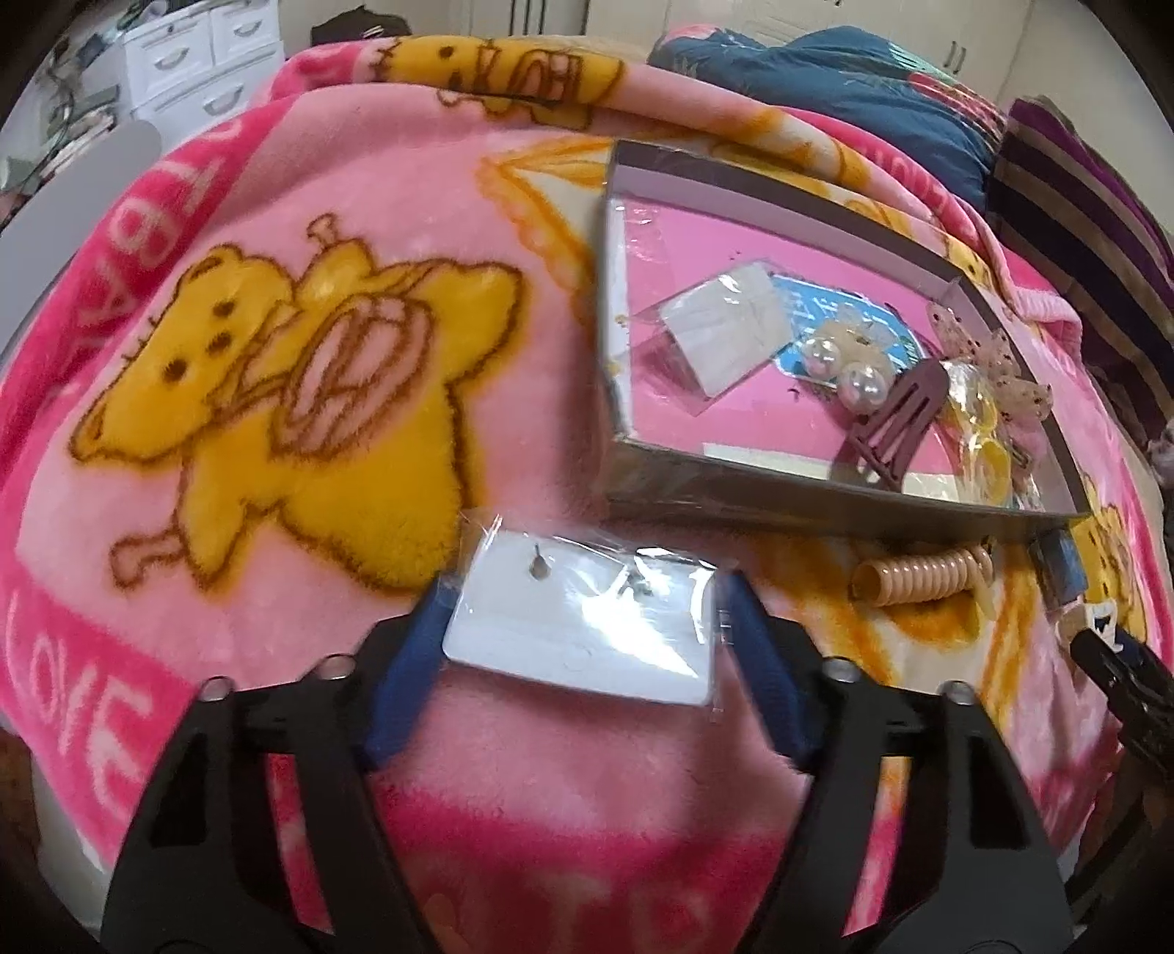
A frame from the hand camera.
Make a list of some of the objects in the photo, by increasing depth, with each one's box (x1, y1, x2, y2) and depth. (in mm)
- beige spiral hair tie: [851, 545, 995, 618], 125 mm
- open cardboard box: [599, 141, 1090, 543], 156 mm
- maroon hair clip: [847, 360, 949, 491], 161 mm
- blue card: [771, 274, 926, 385], 213 mm

